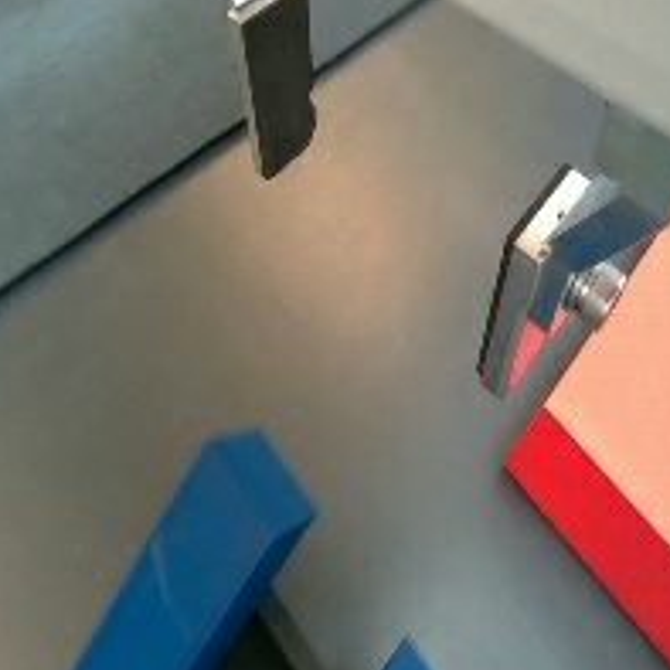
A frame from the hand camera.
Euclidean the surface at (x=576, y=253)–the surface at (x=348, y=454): 0.170 m
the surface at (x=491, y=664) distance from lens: 0.225 m
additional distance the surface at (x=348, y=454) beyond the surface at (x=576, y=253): 0.156 m
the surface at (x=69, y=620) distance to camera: 0.218 m
